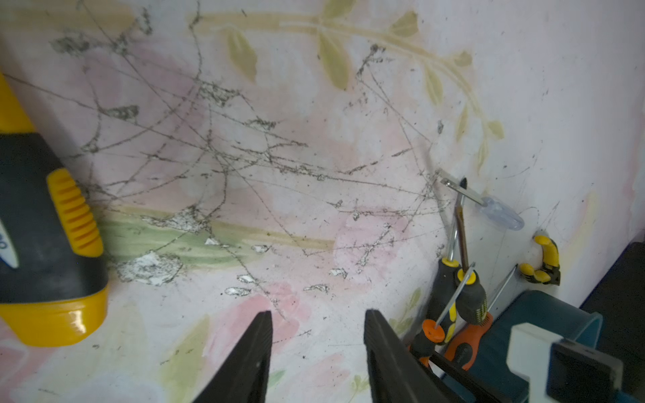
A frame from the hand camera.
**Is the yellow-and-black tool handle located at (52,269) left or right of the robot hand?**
I'm going with left.

